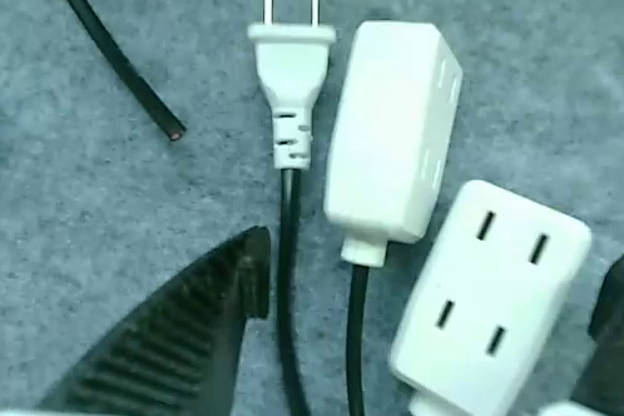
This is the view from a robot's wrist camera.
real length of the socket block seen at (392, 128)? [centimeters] Approx. 5.8 cm
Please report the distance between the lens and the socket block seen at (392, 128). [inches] Approx. 5.1 in
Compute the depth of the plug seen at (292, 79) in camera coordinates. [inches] Approx. 6.0 in
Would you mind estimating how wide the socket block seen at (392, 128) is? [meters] Approx. 0.028 m
